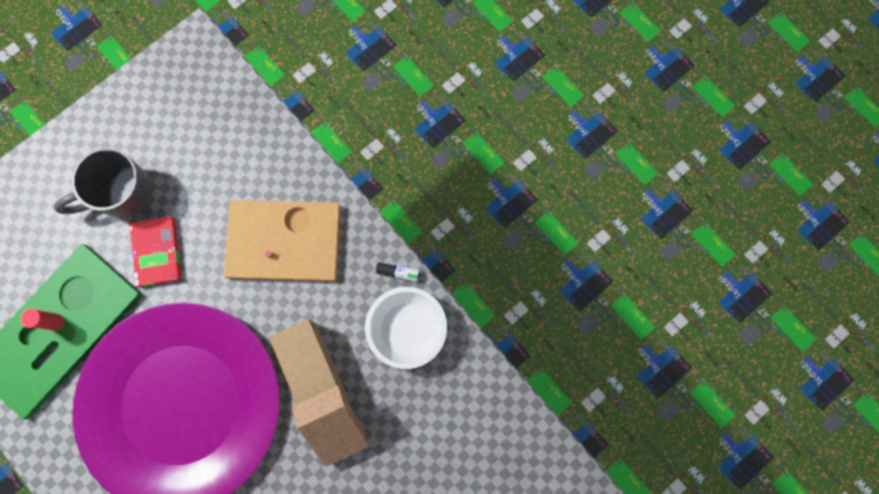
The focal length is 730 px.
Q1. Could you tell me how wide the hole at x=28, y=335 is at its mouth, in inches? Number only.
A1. 0.9

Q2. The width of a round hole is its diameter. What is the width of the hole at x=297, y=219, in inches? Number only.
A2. 1.2

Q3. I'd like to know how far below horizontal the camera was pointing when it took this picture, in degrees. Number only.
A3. 79

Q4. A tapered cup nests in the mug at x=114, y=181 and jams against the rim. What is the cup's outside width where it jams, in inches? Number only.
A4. 2.7

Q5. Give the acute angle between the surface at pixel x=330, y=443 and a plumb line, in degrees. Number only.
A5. 39

